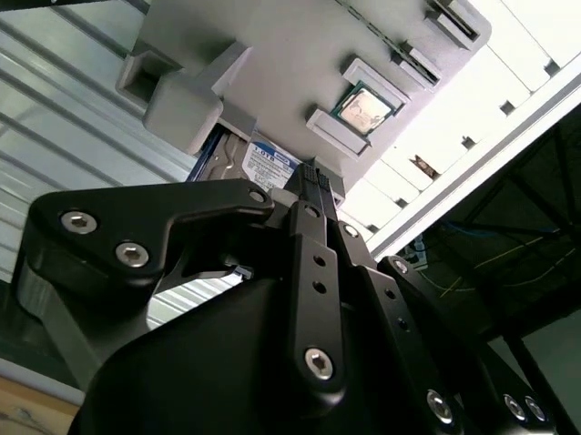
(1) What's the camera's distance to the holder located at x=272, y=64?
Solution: Roughly 28.0cm from the viewpoint.
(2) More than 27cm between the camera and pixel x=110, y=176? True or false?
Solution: True.
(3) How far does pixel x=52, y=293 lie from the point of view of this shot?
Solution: 7.1cm, roughly.
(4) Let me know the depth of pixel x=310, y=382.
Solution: Roughly 6.2cm from the viewpoint.
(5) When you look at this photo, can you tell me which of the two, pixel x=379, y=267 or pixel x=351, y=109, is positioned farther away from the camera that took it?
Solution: pixel x=351, y=109
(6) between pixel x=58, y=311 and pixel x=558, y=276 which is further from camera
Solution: That's pixel x=558, y=276.
